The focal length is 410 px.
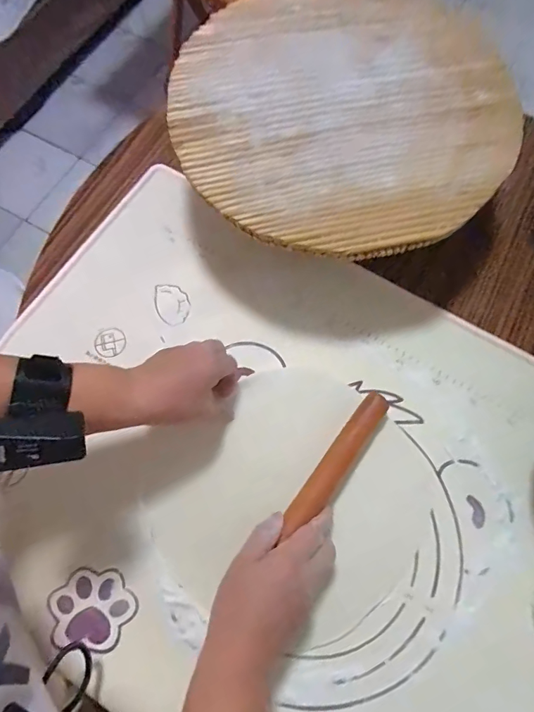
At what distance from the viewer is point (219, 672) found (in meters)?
0.284

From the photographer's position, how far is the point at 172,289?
48.0 centimetres

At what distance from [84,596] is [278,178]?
432mm

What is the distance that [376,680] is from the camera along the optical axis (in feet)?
1.174

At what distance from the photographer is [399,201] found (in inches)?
15.25

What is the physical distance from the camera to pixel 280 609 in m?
0.305

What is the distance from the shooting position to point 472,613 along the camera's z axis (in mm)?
369

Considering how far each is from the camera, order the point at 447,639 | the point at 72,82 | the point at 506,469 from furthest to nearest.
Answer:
the point at 72,82 → the point at 506,469 → the point at 447,639

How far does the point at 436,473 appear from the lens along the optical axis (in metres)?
0.412

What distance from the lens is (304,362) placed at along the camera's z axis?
1.509 ft

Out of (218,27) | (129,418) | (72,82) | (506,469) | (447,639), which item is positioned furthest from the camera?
(72,82)

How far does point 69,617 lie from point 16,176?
1514 millimetres

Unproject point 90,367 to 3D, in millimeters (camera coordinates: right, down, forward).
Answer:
(-141, 9, 330)

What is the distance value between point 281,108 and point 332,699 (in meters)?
0.559

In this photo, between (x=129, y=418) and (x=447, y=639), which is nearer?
(x=129, y=418)

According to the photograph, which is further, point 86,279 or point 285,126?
point 86,279

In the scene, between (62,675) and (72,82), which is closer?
(62,675)

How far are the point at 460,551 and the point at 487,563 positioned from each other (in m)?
0.026

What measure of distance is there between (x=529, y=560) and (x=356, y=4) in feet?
2.023

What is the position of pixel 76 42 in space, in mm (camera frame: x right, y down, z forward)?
(-652, -1073, 1416)

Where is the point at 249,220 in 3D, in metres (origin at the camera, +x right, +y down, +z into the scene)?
(-0.016, -0.128, 0.387)

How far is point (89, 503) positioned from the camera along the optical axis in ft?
1.337

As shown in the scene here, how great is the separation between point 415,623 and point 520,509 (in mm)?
150
